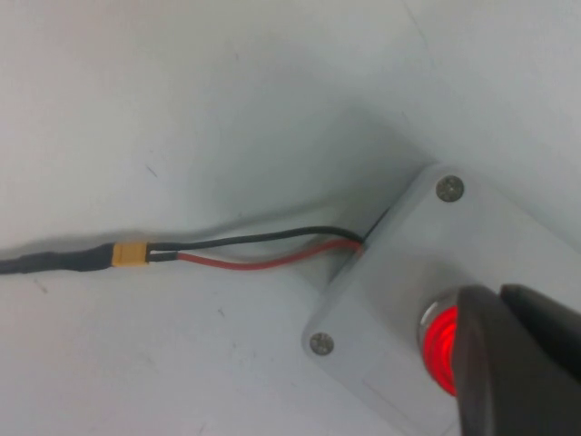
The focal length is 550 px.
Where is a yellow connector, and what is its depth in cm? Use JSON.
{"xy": [131, 256], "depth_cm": 24.8}
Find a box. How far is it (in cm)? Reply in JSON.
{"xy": [382, 291], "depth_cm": 16.2}
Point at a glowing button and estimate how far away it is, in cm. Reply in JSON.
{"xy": [438, 350], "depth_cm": 14.5}
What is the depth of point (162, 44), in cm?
23.9
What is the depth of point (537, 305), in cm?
9.7
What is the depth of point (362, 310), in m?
0.16
